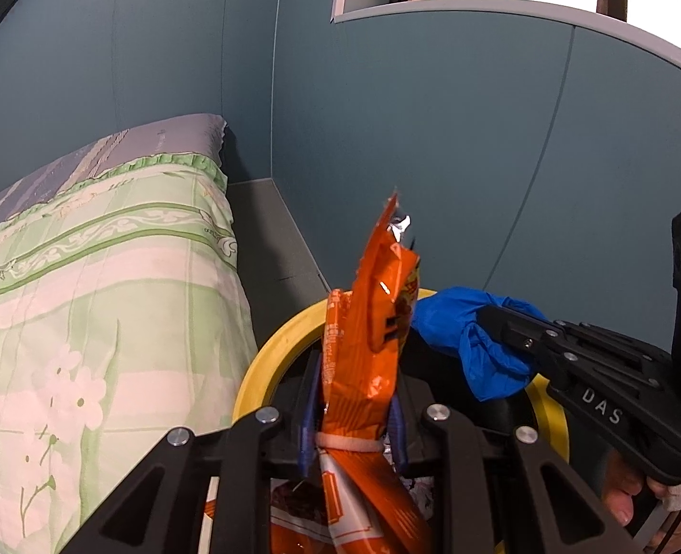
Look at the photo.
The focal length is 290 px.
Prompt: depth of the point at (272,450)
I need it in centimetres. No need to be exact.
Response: The camera is 7 cm from the point at (272,450).

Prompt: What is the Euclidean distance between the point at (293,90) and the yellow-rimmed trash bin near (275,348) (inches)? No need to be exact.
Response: Around 44 in.

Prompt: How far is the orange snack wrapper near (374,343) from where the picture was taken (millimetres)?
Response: 85 mm, roughly.

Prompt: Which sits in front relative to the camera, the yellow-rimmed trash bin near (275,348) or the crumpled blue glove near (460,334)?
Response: Closer: the crumpled blue glove

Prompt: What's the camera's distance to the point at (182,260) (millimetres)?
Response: Estimated at 329 mm.

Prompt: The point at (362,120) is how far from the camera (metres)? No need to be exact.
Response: 0.59 m, roughly.

